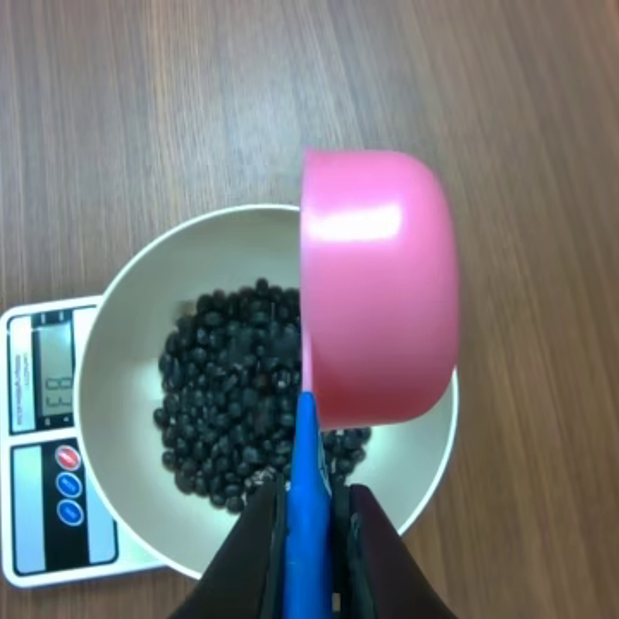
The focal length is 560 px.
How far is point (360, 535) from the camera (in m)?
0.07
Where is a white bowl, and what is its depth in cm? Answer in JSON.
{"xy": [232, 246], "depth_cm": 28.1}
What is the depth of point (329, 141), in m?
0.39
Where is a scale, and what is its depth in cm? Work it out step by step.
Position in the image: (66, 542)
Edge pixels: (37, 305), (83, 578)
Apparent span = √((83 − 37)² + (578 − 305)²) = 277 px
Actual span ≈ 15.3 cm
Depth = focal length × actual span ÷ apparent span = 560 × 15.3 ÷ 277 = 30.9 cm
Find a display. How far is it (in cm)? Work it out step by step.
Position in the image: (57, 368)
Edge pixels: (55, 325), (57, 415)
Apparent span = √((57 − 55)² + (415 − 325)²) = 90 px
Actual span ≈ 5.1 cm
Depth = focal length × actual span ÷ apparent span = 560 × 5.1 ÷ 90 = 31.7 cm
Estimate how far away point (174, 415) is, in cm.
29.1
